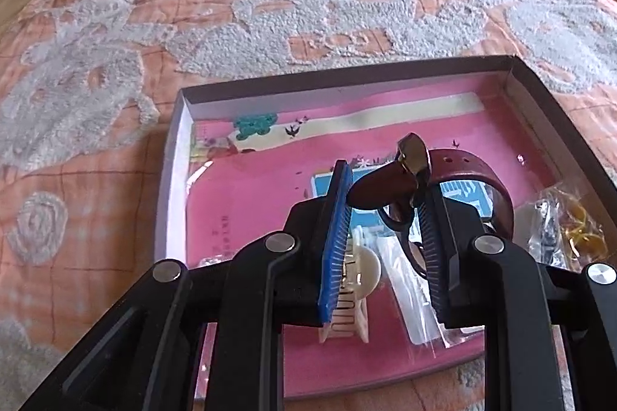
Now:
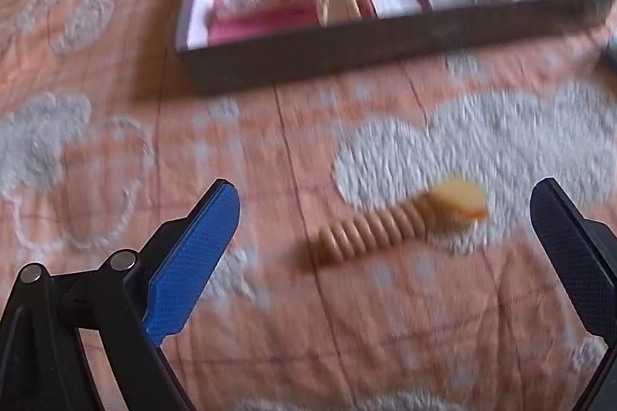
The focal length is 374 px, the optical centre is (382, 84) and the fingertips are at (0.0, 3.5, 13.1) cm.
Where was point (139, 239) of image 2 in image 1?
out of view
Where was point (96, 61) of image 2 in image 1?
[61, 299]
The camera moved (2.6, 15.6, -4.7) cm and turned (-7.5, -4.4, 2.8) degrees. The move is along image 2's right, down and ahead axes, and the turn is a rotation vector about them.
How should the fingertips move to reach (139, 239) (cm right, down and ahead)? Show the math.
In image 1: out of view, so can't triangulate
Depth by eye: about 15.2 cm
Right of the camera: about -12.7 cm
Down from the camera: about 8.1 cm
From the fingertips = (right, down, depth) - fingertips = (-12.7, 8.1, 15.2) - (0.0, 3.5, 13.1) = (-12.7, 4.6, 2.1) cm
Between the fingers? no
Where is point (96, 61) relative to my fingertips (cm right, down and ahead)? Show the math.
In image 1: (61, 299)
Lens distortion: too large to triangulate
Depth by eye: about 23.3 cm
Right of the camera: about -22.7 cm
Down from the camera: about -1.8 cm
From the fingertips = (right, down, depth) - fingertips = (-22.7, -1.8, 23.3) - (0.0, 3.5, 13.1) = (-22.7, -5.3, 10.2) cm
Between the fingers? no
